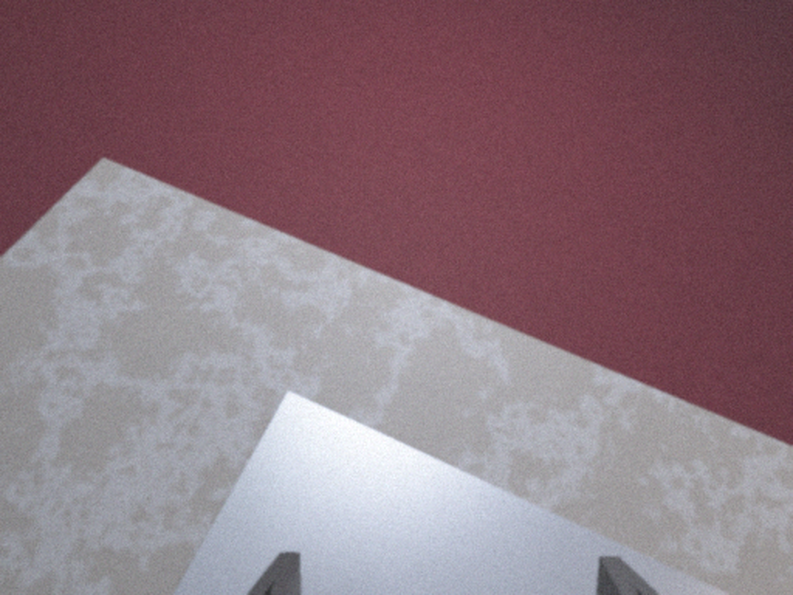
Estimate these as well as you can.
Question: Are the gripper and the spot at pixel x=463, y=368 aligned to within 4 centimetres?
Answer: no

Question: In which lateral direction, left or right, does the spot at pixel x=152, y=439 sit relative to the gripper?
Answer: left

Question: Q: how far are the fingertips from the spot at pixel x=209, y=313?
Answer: 29.6 centimetres

